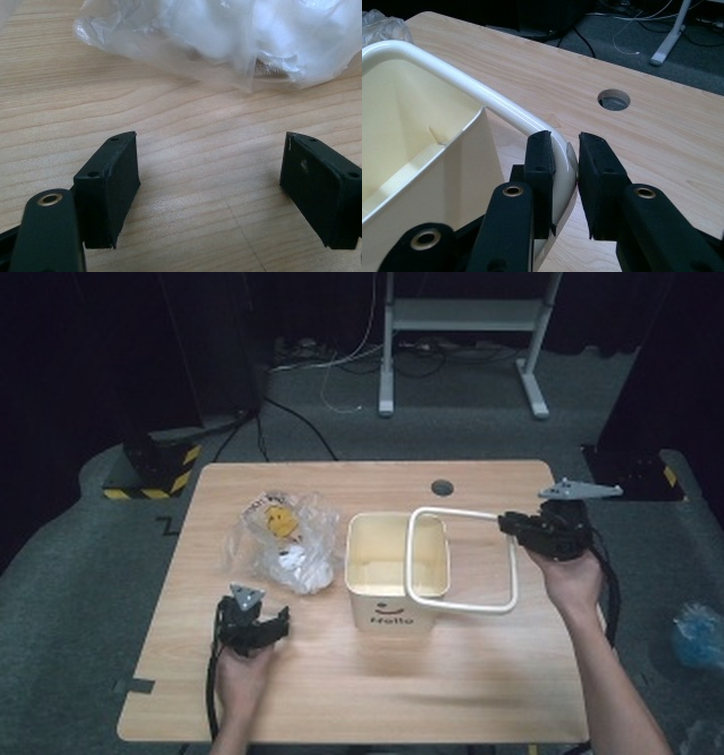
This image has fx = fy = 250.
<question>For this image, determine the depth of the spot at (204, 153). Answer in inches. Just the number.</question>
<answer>4.5</answer>
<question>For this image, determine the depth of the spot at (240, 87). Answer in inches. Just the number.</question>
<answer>5.1</answer>
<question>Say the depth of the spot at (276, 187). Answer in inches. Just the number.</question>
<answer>4.2</answer>
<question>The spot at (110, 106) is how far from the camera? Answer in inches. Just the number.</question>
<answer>5.1</answer>
